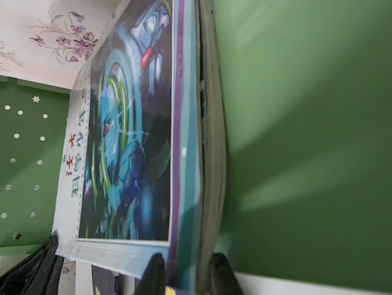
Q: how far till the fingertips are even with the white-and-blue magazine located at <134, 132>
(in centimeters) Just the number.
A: 7.8
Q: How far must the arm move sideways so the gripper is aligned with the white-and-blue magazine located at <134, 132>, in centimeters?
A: left: 2.7
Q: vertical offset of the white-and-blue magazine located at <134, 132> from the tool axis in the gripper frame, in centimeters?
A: up: 0.5
